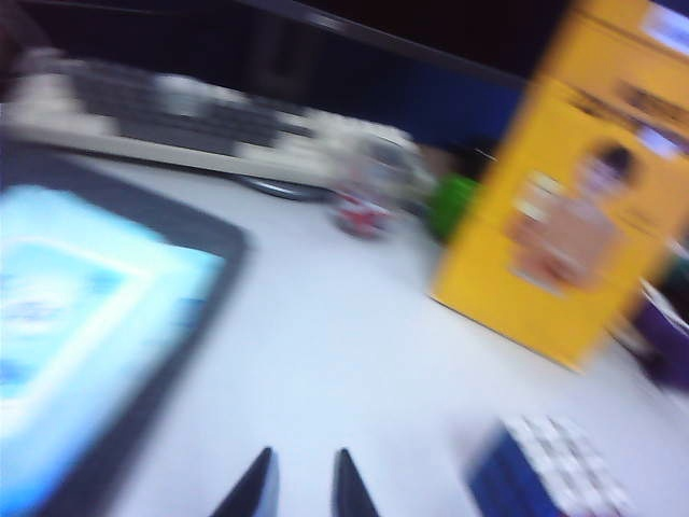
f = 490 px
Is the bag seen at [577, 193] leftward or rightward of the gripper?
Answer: right
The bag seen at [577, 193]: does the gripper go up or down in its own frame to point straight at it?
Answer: down
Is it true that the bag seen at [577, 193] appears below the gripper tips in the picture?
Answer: no
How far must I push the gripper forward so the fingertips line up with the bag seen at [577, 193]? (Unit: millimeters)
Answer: 309 mm
